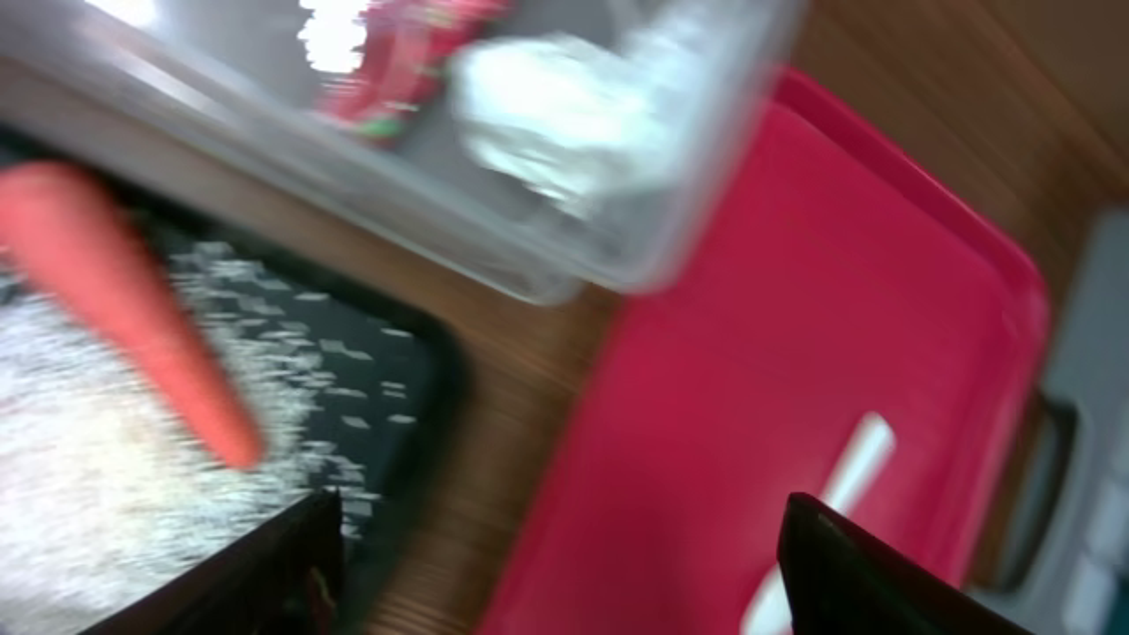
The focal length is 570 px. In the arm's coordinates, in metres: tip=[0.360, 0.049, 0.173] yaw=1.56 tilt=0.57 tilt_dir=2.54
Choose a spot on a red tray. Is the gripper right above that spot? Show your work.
Red tray: at (852, 307)
Spot straight below the gripper: (432, 393)
Offset right in the image ≈ 0.255 m
Offset up in the image ≈ 0.046 m
Image right, in the arm's axes = (cos(yaw), sin(yaw)) = (cos(1.56), sin(1.56)) = (0.011, 1.000)
Image up, in the arm's axes = (-sin(yaw), cos(yaw)) = (-1.000, 0.011)
Move = offset right × image right + offset up × image up = 0.255 × (0.011, 1.000) + 0.046 × (-1.000, 0.011) = (-0.043, 0.256) m
Target = tip + move = (0.360, 0.049) + (-0.043, 0.256) = (0.317, 0.305) m
Length of the move = √((-0.043)² + 0.256²) = 0.260 m
Lined up (within 0.02 m)? 0.260 ≥ 0.02, so no
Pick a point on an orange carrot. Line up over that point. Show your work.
Orange carrot: at (76, 249)
Spot straight below the gripper: (432, 393)
Offset right in the image ≈ -0.124 m
Offset up in the image ≈ 0.056 m
Image right, in the arm's axes = (cos(yaw), sin(yaw)) = (cos(1.56), sin(1.56)) = (0.011, 1.000)
Image up, in the arm's axes = (-sin(yaw), cos(yaw)) = (-1.000, 0.011)
Move = offset right × image right + offset up × image up = -0.124 × (0.011, 1.000) + 0.056 × (-1.000, 0.011) = (-0.057, -0.123) m
Target = tip + move = (0.360, 0.049) + (-0.057, -0.123) = (0.303, -0.074) m
Length of the move = √((-0.057)² + (-0.123)²) = 0.136 m
Lined up before moving (within 0.02 m)? 0.136 ≥ 0.02, so no
